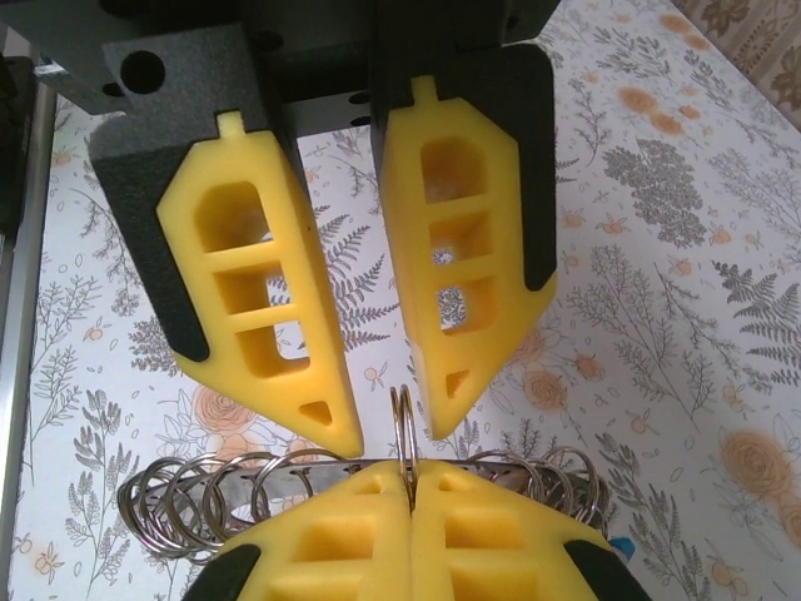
How far must the arm move sideways so the gripper is aligned with the printed rose at (218, 413) (cm)?
Answer:
11.3 to the left
The printed rose at (218, 413) — depth (cm)? Just the number.
Answer:
29.7
